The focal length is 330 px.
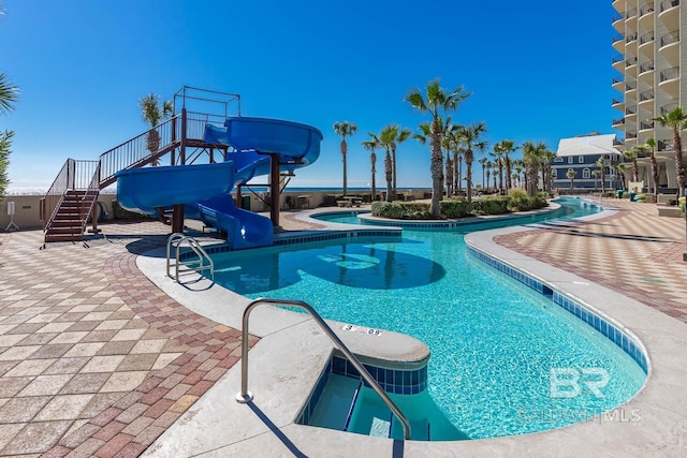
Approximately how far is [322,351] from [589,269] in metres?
6.92

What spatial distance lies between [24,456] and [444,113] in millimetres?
19564

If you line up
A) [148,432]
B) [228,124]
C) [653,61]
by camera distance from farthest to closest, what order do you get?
[653,61]
[228,124]
[148,432]

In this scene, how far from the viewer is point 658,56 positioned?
3403 cm

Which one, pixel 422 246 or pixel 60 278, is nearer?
pixel 60 278

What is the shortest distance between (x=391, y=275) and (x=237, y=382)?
5887 millimetres

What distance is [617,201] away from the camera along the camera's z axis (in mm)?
38125

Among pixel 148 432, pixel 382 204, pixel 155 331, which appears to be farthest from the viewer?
pixel 382 204

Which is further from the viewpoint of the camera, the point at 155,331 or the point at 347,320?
the point at 347,320

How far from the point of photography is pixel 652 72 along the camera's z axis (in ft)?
115

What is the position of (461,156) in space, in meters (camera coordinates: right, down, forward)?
(13.39, -8.32, 37.88)

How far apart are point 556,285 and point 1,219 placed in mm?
20679

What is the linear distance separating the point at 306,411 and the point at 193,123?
488 inches

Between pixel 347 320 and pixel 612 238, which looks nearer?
pixel 347 320

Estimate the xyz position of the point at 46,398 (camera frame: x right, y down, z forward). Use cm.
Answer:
(-240, 137, 268)

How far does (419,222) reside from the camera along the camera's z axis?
17516 millimetres

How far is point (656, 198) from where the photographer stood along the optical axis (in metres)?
30.9

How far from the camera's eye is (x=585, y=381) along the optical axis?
3754 mm

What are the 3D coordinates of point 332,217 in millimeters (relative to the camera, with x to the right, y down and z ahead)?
(-810, -848, 23875)

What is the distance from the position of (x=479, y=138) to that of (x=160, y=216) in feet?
91.2

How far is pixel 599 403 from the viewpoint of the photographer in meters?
3.31

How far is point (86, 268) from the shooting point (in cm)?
715

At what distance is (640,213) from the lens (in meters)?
21.3
